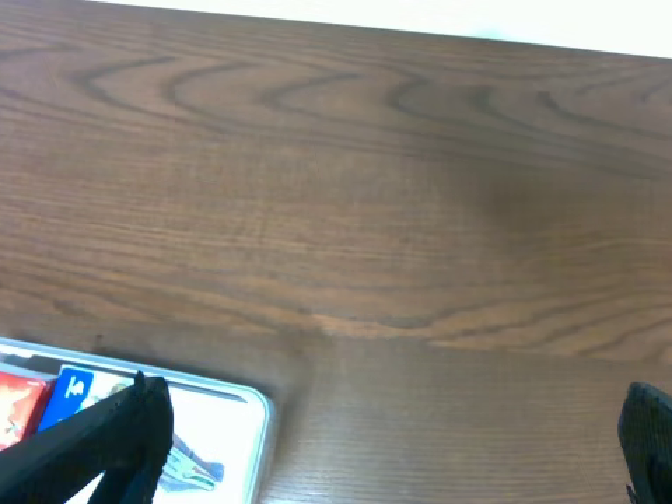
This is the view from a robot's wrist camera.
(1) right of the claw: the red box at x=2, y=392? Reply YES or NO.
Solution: NO
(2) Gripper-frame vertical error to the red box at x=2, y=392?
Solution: 17.5 cm down
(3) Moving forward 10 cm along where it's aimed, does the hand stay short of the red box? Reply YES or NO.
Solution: YES
